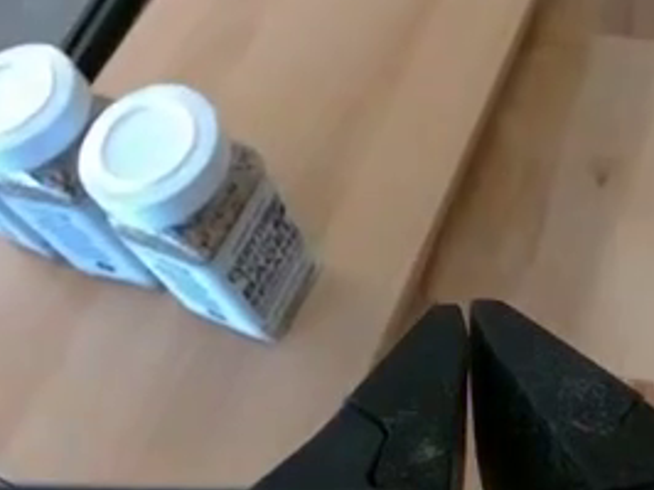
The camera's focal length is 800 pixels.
1. Width across the white-capped jar near [178, 183], please. Answer in centimeters. Answer in JSON.
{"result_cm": 4.9}
2. How far does the lid near [20, 104] sit from the white-capped jar near [178, 183] in centimeters? Answer in JSON.
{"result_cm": 6.9}
